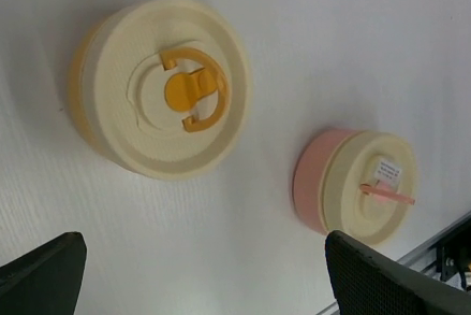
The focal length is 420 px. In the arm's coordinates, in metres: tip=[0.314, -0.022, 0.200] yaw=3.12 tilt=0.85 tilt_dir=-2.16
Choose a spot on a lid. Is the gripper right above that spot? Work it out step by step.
Lid: at (165, 77)
Going straight down, the gripper lands at: (70, 176)
Offset right in the image ≈ 0.047 m
Offset up in the image ≈ 0.067 m
Image right, in the arm's axes = (cos(yaw), sin(yaw)) = (cos(3.12), sin(3.12)) = (-1.000, 0.022)
Image up, in the arm's axes = (-sin(yaw), cos(yaw)) = (-0.022, -1.000)
Move = offset right · image right + offset up · image up = 0.047 · (-1.000, 0.022) + 0.067 · (-0.022, -1.000) = (-0.048, -0.066) m
Goal = tip + move = (0.314, -0.022) + (-0.048, -0.066) = (0.266, -0.088) m
Distance to move = √((-0.048)² + (-0.066)²) = 0.082 m
Lined up (within 0.02 m)? 0.082 ≥ 0.02, so no
